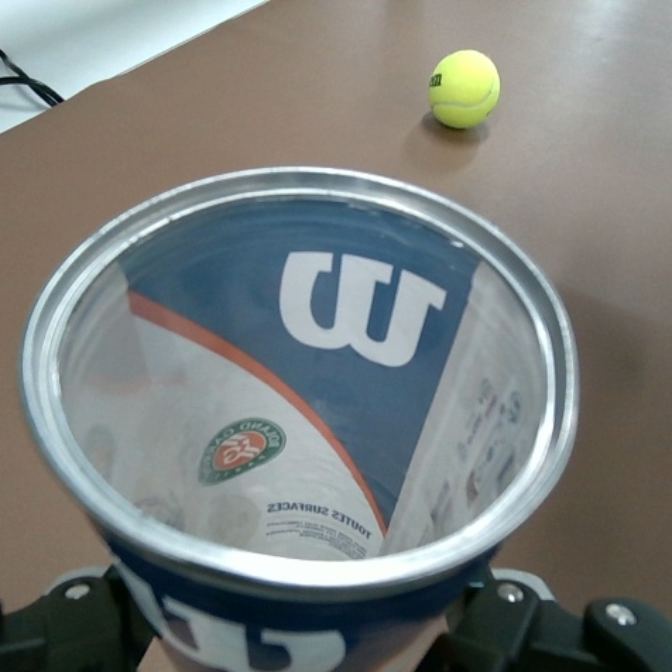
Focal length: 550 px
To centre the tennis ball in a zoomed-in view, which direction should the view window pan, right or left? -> right
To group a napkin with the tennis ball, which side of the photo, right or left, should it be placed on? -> right
